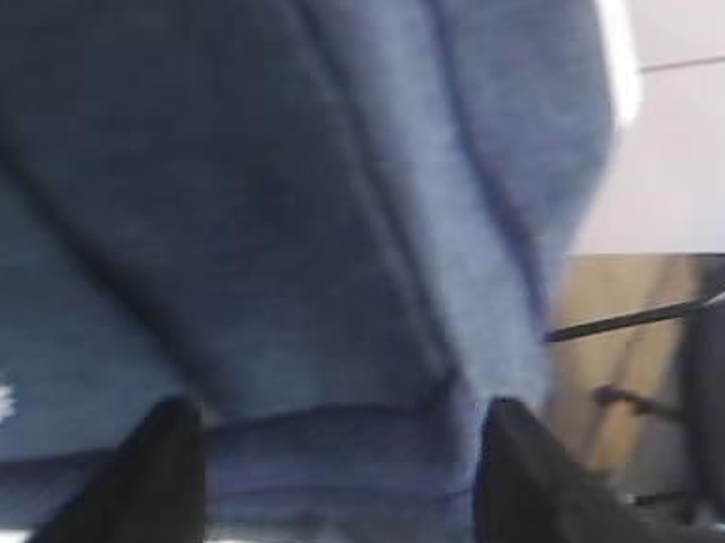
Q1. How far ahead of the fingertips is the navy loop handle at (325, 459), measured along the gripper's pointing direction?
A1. Roughly 0.3 inches

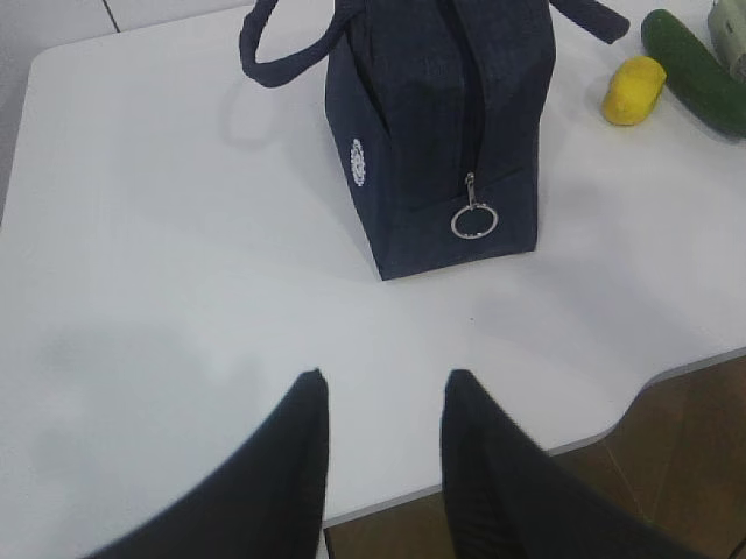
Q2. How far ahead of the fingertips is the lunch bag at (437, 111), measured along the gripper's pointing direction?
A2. Roughly 8.6 inches

